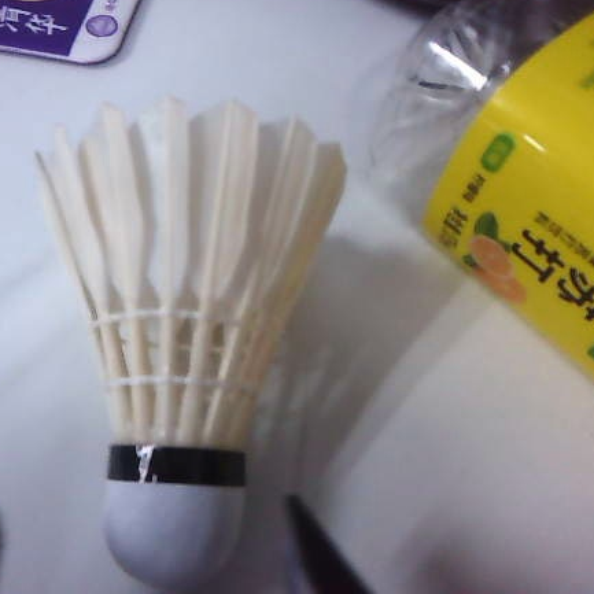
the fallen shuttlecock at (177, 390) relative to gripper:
0 cm to the right, 0 cm up and 2 cm forward.
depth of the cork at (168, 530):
11 cm.
